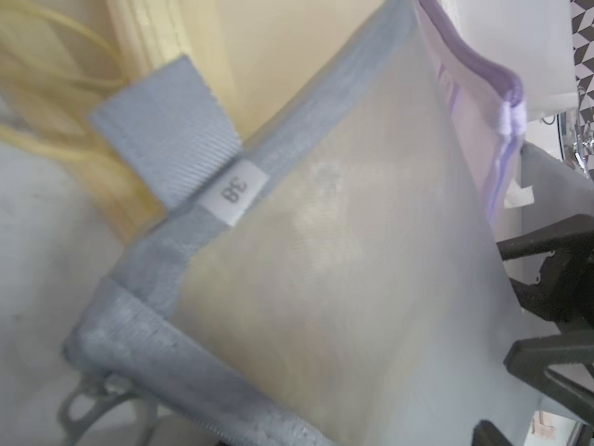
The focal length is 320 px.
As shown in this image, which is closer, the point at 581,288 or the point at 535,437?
the point at 581,288

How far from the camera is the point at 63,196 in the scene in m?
0.080

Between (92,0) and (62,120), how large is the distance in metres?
0.028

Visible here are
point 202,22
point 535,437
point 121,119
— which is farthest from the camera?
point 535,437

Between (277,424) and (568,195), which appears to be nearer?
(277,424)

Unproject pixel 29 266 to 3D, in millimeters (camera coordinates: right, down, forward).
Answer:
(-56, 9, 75)

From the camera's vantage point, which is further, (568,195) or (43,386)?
(568,195)

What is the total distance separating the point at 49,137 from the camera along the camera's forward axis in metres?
0.079

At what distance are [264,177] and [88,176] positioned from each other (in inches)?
1.63

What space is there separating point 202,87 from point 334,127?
0.107 feet

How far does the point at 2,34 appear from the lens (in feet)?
0.255

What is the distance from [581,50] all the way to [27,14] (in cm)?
73.5

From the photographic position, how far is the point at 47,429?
7.3 centimetres

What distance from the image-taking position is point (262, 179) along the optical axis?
0.078 meters

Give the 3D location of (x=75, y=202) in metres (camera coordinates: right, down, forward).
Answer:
(-0.050, -0.004, 0.081)

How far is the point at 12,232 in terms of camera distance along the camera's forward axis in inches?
2.93

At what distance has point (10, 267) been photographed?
0.074 meters

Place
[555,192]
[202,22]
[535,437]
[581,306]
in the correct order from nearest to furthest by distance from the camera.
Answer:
1. [202,22]
2. [581,306]
3. [535,437]
4. [555,192]

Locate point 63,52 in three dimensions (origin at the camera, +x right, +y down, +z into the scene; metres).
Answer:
(-0.052, -0.036, 0.083)

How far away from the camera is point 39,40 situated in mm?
81

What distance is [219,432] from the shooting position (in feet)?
0.245

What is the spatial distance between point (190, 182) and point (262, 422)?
57 millimetres

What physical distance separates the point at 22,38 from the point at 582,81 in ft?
2.391
